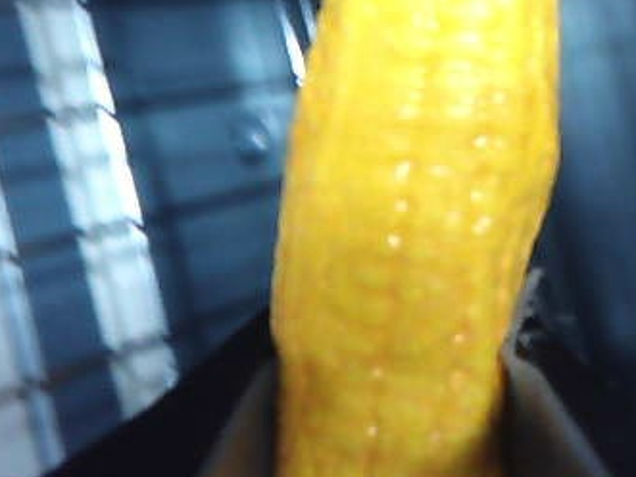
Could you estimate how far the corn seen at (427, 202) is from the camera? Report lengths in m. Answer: 0.098
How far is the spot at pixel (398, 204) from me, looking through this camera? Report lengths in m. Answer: 0.098
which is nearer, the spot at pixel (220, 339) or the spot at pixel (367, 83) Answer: spot at pixel (367, 83)
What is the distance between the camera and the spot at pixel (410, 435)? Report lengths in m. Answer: 0.103
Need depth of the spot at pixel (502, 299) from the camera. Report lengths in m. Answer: 0.104
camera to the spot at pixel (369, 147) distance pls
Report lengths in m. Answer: 0.099
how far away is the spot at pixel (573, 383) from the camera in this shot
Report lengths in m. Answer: 0.104
